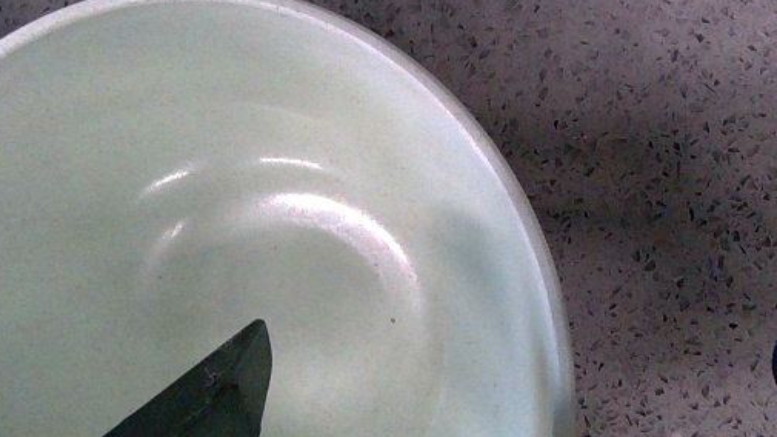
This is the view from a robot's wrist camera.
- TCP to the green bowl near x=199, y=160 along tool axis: 2 in
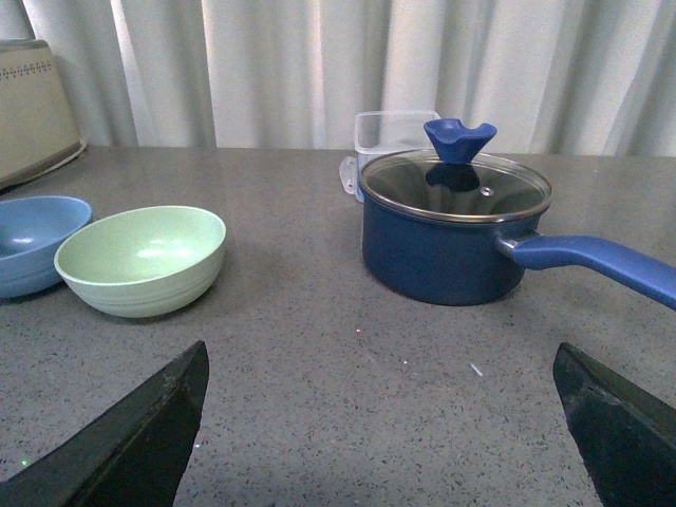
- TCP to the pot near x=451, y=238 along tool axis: 9 in
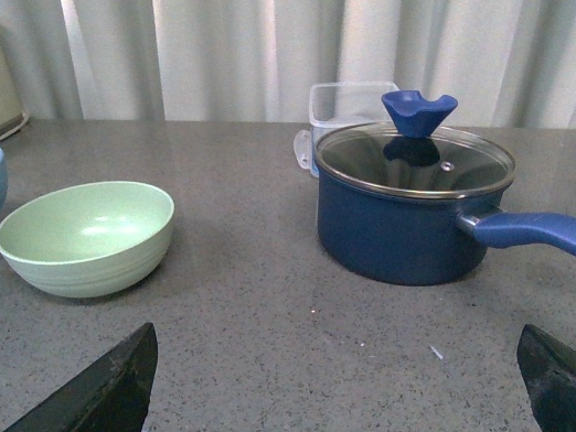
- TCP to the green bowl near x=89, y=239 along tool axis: 11 in
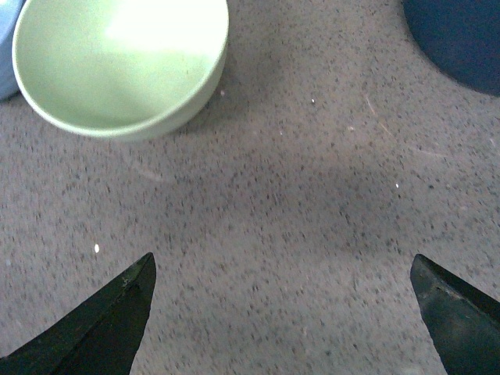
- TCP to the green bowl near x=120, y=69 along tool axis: 7 in
